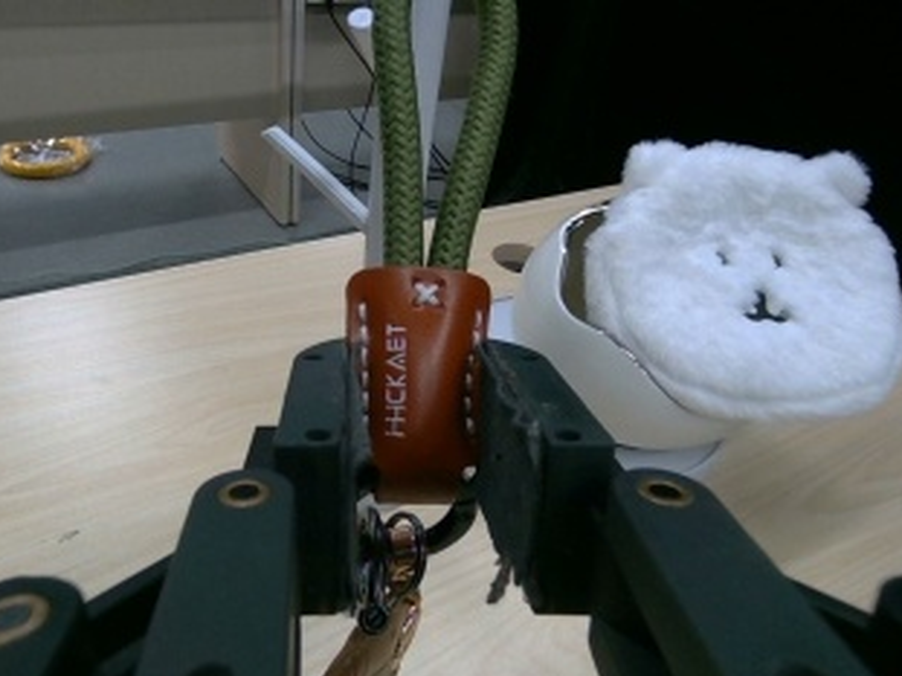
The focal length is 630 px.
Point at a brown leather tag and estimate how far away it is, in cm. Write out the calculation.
Location: (419, 308)
Opposite edges: (417, 268), (417, 500)
Size in pixels = 500 − 268 = 232 px
True size ≈ 3.7 cm
Depth = focal length × true size ÷ size in pixels = 630 × 3.7 ÷ 232 = 10.0 cm
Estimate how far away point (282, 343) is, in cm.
39.8
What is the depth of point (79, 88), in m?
1.358
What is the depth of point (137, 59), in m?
1.377
